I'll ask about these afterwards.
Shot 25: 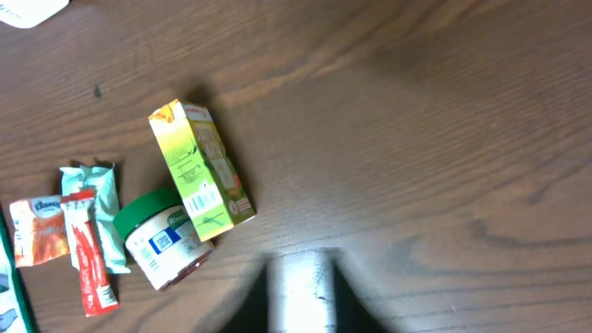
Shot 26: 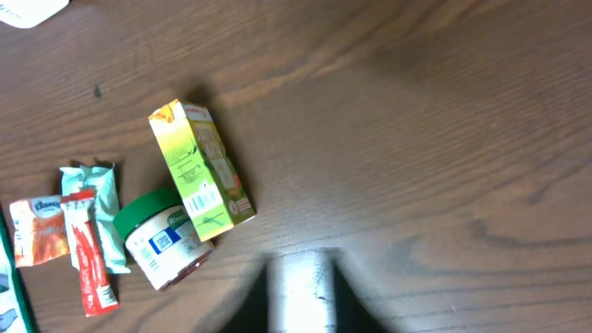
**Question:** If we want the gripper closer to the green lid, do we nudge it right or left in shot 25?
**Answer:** Left.

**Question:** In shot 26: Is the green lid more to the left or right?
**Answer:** Left.

